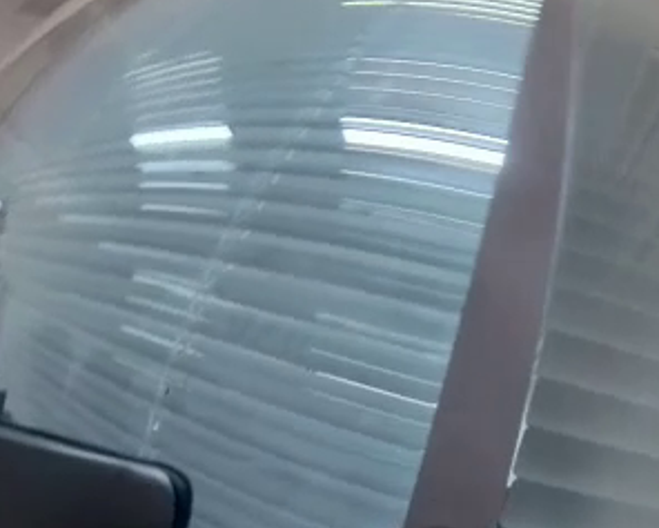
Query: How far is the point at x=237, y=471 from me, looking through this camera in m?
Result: Around 0.151 metres
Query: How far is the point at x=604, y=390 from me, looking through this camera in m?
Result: Around 0.109 metres
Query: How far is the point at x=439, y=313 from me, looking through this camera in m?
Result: Around 0.157 metres
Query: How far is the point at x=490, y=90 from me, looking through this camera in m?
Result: Around 0.236 metres
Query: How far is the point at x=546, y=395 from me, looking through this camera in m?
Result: Around 0.117 metres
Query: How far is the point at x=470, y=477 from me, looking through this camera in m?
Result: Around 0.086 metres
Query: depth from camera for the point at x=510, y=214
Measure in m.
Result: Around 0.126 metres
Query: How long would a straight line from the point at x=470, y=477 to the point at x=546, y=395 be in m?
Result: Around 0.060 metres
